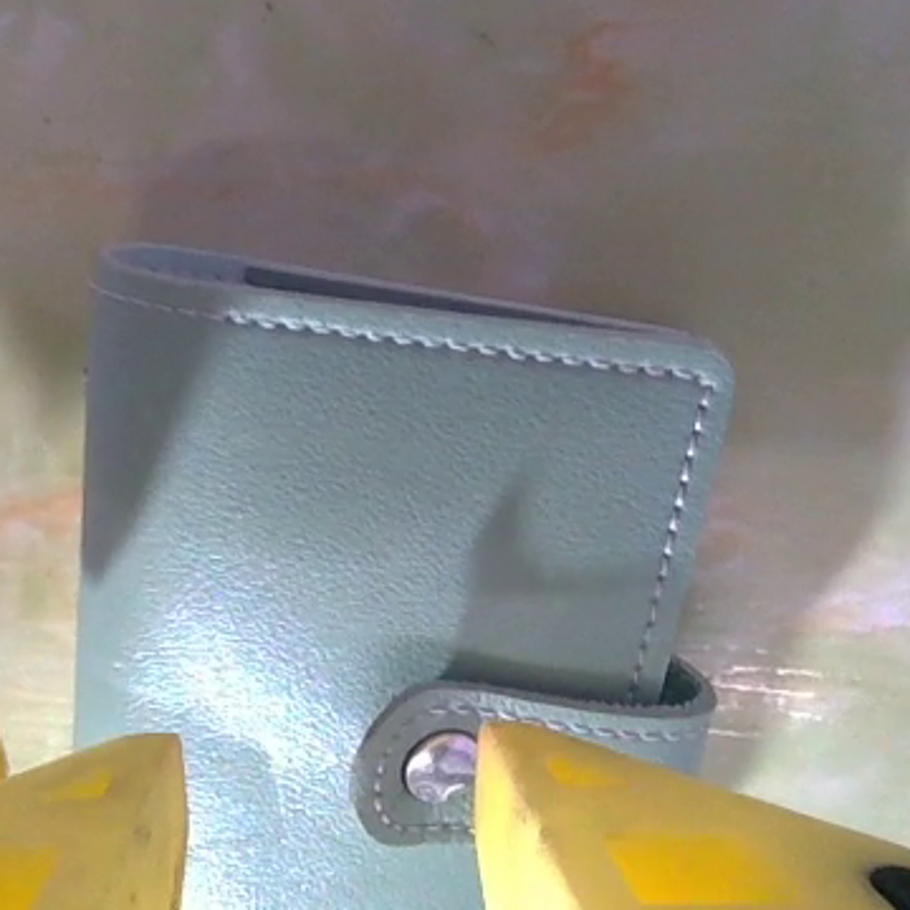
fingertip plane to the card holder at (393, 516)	0.024 meters.
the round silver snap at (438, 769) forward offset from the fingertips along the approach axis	0.016 meters.
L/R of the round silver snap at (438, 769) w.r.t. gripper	Right.
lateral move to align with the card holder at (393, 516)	Right by 0.007 meters.
